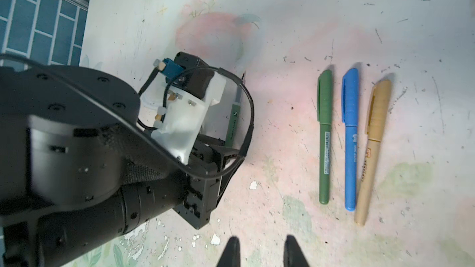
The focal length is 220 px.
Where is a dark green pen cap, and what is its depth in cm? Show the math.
Pixel: (324, 81)
Edge pixels: (324, 123), (325, 70)
Size in the image = √((325 - 324)² + (123 - 70)²) = 53 px
Physical size ≈ 5.7 cm
Distance = focal length · physical size / size in the image = 220 · 5.7 / 53 = 23.7 cm
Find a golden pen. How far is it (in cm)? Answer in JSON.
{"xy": [380, 96], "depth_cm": 22.5}
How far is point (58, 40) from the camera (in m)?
0.601
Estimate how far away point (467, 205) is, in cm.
19.1
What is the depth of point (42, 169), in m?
0.110
